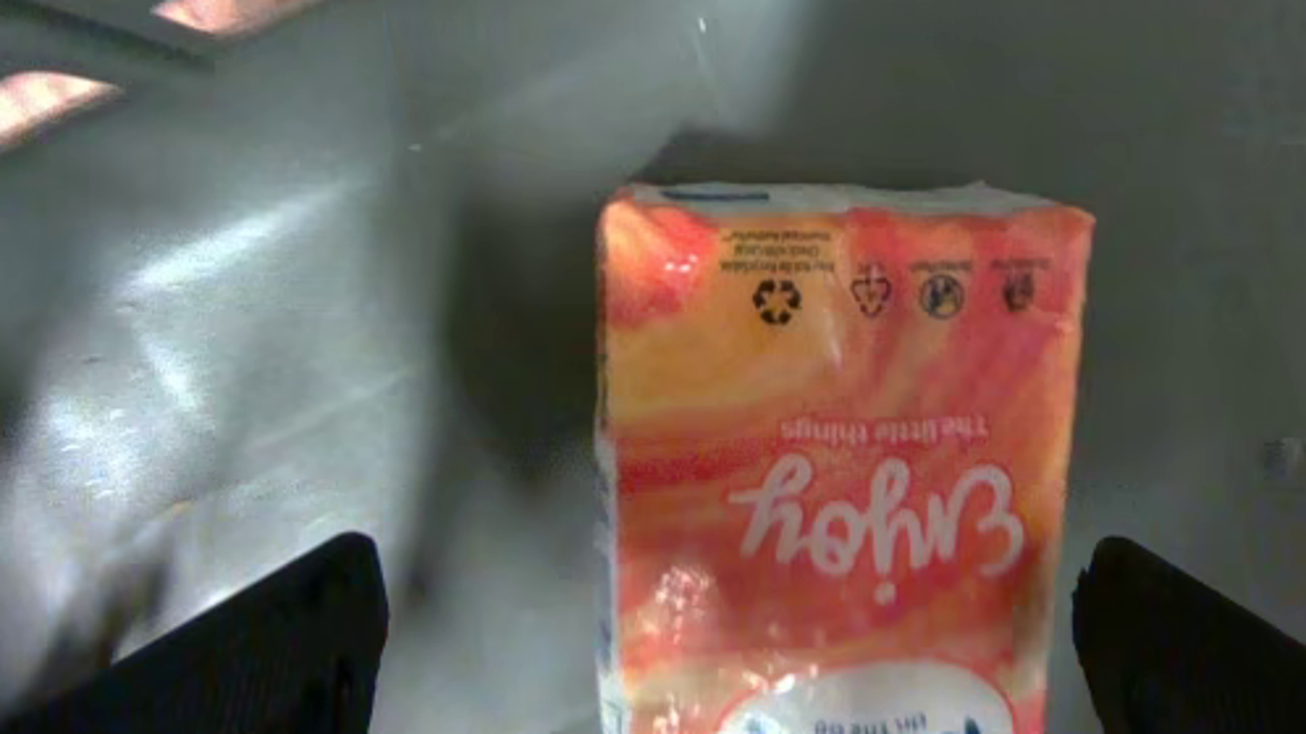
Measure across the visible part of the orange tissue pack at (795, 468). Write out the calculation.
Actual size ≈ 5.0 cm
Endpoints: (598, 467), (1065, 471)
Apparent size = √((1065 - 598)² + (471 - 467)²) = 467 px
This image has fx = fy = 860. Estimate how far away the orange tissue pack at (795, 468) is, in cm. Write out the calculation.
Distance from the camera = focal length × actual size / apparent size = 860 × 5.0 / 467 = 9.2 cm
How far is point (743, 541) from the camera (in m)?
0.087
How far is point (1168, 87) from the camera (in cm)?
12.2
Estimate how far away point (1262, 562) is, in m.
0.142
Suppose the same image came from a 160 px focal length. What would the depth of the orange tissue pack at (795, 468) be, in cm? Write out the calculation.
Distance from the camera = focal length × actual size / apparent size = 160 × 5.0 / 467 = 1.7 cm
